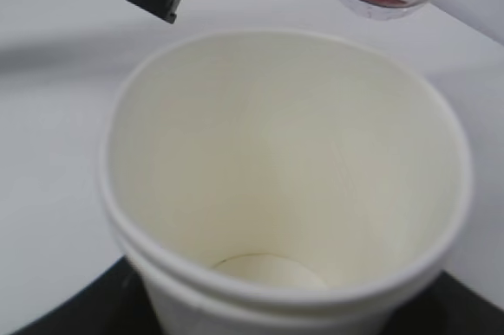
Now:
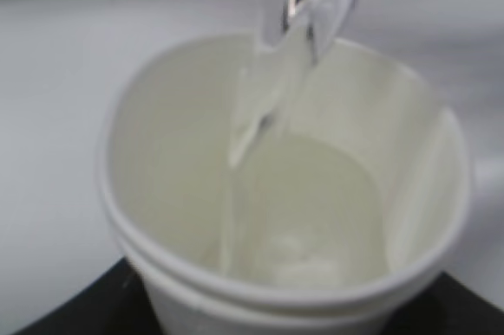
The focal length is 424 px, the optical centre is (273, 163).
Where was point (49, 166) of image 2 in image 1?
out of view
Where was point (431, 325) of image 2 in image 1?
on the gripper
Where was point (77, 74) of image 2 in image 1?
[10, 154]
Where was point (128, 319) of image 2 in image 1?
on the gripper
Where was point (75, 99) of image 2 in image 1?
[6, 180]
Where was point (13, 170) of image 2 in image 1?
out of view
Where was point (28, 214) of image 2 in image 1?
out of view
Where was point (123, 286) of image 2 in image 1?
on the gripper
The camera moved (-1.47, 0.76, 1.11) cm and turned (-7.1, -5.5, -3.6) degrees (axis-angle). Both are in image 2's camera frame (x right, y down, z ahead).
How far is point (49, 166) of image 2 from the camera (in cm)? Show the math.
In image 1: out of view, so can't triangulate
Estimated depth ~ 23.5 cm
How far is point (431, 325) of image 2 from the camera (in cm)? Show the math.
In image 1: it moves with the camera, so can't triangulate
Estimated depth ~ 7.8 cm
